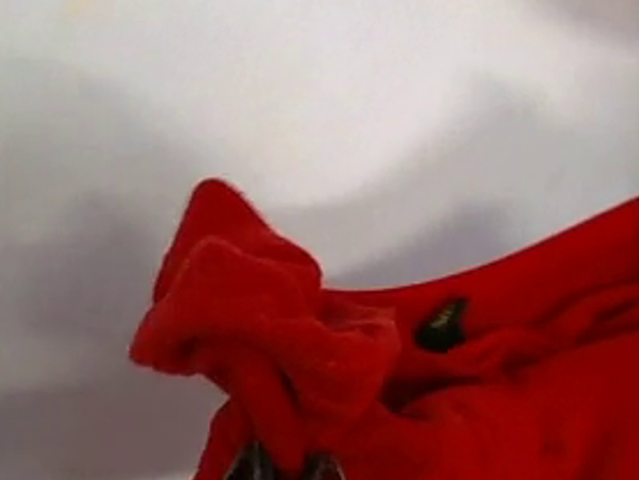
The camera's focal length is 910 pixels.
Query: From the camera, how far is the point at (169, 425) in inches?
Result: around 9.4 inches
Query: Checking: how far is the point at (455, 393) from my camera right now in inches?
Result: around 7.4 inches
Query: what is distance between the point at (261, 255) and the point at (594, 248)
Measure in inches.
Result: around 5.0 inches
